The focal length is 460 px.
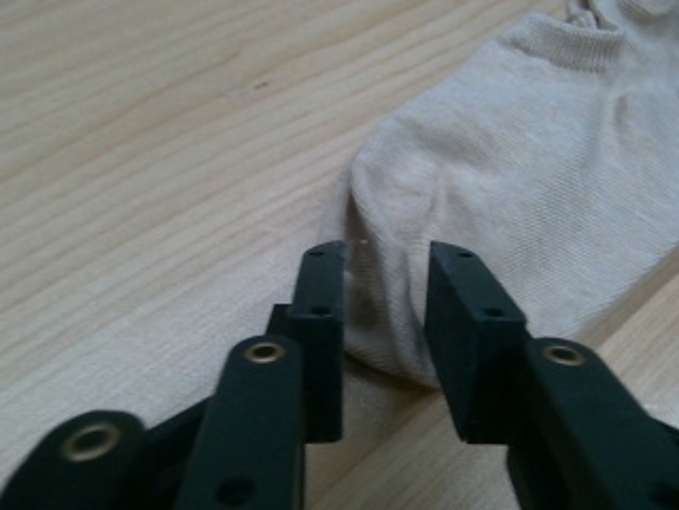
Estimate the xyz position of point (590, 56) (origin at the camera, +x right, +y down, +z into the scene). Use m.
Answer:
(0.083, -0.065, 0.150)

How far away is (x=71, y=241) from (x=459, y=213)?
107 millimetres

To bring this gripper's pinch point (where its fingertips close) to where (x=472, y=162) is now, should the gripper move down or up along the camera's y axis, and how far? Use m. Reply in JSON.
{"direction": "up", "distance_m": 0.032}

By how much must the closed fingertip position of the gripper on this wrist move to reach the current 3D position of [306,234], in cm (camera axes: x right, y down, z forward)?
(-2.0, -1.3, 2.1)

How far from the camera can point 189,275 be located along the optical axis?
12.6cm

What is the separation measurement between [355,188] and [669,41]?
5.72 inches

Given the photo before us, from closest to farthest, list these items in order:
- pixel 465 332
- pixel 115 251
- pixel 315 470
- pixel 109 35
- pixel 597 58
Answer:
pixel 465 332, pixel 315 470, pixel 115 251, pixel 597 58, pixel 109 35

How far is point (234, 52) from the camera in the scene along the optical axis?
0.18m

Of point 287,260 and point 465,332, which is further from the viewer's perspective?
point 287,260

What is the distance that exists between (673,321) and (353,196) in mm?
94

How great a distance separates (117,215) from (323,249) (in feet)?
0.24

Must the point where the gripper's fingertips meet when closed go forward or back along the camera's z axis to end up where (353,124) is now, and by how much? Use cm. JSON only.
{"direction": "forward", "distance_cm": 4.4}

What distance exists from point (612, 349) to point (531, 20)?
111mm

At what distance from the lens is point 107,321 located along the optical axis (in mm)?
119

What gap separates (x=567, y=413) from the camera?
0.182 ft

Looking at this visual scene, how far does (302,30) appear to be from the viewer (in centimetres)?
18.4

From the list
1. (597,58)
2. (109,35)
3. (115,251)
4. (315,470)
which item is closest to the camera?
(315,470)

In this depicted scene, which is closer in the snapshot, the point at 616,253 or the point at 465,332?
the point at 465,332

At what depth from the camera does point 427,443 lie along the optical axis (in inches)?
4.19

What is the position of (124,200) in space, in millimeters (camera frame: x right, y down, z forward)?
(-65, -16, 139)

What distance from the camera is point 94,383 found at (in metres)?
0.11

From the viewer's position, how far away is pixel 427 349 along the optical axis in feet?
0.31

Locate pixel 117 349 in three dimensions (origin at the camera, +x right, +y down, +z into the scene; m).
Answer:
(-0.056, 0.024, 0.115)

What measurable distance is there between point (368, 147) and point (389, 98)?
0.193 feet

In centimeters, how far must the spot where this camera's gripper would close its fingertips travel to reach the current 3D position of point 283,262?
3.1

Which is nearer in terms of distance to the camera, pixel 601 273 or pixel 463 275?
pixel 463 275

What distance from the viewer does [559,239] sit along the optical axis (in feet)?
0.37
